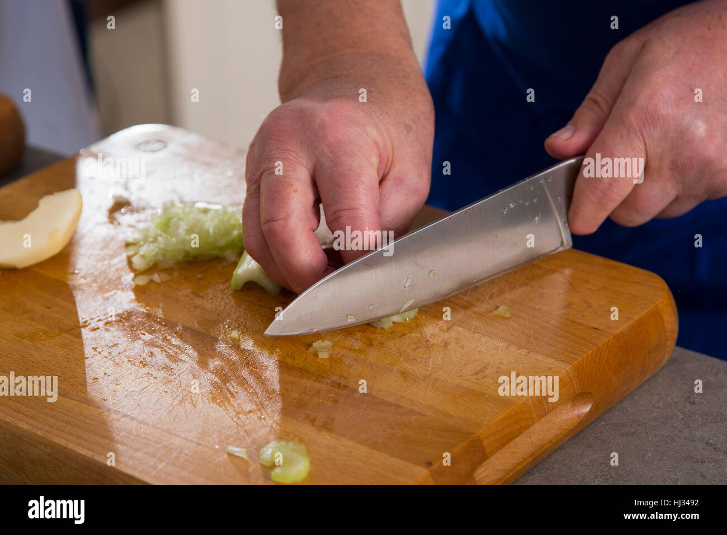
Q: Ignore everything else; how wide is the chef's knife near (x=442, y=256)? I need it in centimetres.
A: 4.1 cm
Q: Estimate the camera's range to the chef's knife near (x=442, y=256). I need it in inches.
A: 26.6 in
